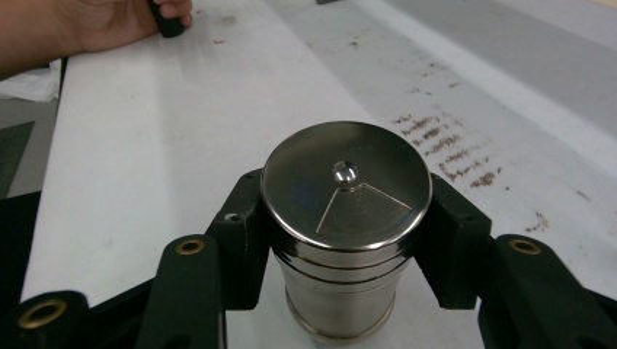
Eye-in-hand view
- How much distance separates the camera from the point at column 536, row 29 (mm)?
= 290
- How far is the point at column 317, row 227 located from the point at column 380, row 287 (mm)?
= 25
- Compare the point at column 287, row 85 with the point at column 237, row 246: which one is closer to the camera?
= point at column 237, row 246
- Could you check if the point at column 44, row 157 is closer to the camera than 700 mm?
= No.
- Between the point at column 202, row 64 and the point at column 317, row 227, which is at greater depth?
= point at column 202, row 64
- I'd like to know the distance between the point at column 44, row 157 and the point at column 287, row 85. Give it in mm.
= 1500
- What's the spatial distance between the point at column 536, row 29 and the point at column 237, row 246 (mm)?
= 348
